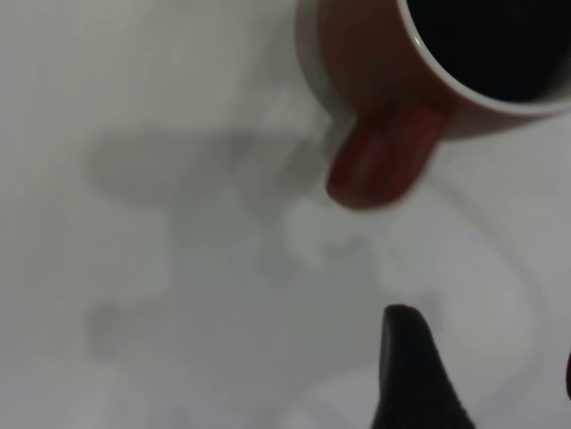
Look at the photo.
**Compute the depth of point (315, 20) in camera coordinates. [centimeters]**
Point (315, 20) sits about 24.3 cm away.

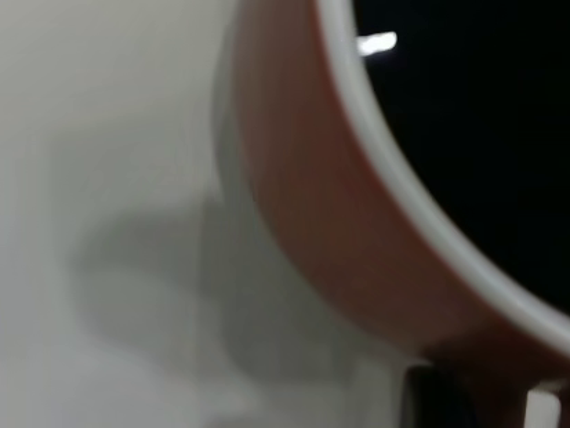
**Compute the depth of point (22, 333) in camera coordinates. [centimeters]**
Point (22, 333) sits about 17.1 cm away.

